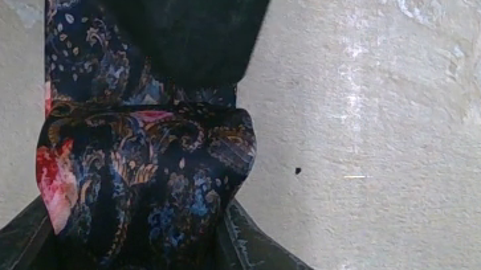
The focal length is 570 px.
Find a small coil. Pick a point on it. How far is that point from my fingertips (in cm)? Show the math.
Where the fingertips would meet: at (142, 194), depth: about 14.8 cm
Small coil: at (143, 195), depth: about 11.5 cm
Forward = object depth - fingertip depth = 11.5 - 14.8 = -3.3 cm
Right of the fingertips: about 0.2 cm
Down from the fingertips: about -0.5 cm
Total distance = sqrt(forward^2 + right^2 + down^2) = sqrt((-3.3)^2 + 0.2^2 + (-0.5)^2) = 3.3 cm
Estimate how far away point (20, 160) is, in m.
0.158
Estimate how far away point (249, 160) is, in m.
0.120
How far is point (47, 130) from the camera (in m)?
0.123
